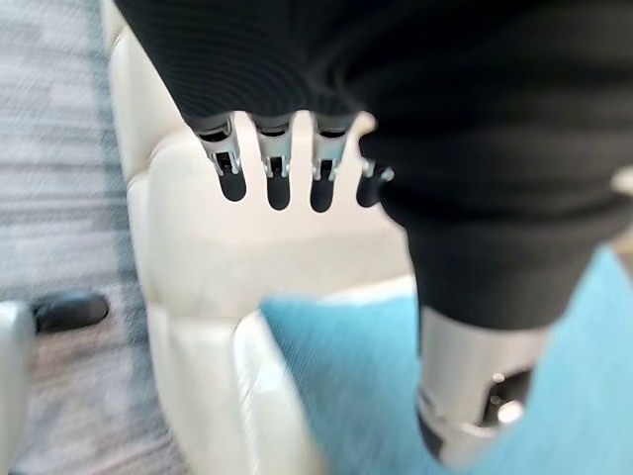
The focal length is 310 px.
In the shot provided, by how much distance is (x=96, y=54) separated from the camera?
1.879 ft

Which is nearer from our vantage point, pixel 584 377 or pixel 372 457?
pixel 372 457

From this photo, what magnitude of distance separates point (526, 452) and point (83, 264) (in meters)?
0.68

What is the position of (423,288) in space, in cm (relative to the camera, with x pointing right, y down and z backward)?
(2.0, 0.7, -6.3)

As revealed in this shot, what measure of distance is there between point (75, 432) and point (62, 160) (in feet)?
1.59

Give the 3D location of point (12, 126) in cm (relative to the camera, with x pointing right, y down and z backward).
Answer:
(-51.5, -21.5, -50.7)

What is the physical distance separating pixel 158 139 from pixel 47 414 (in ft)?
1.74

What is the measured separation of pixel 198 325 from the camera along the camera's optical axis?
13.35 inches

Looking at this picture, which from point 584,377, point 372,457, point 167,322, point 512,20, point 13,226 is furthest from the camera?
point 13,226

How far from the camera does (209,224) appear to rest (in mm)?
321

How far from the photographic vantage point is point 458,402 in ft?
0.21

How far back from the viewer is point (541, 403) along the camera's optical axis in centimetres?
20.5

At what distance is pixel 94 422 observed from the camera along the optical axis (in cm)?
56.8

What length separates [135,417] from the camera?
0.61m

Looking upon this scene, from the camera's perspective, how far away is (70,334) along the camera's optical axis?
1.806 ft

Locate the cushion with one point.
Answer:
[336, 386]

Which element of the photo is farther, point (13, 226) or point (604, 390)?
point (13, 226)
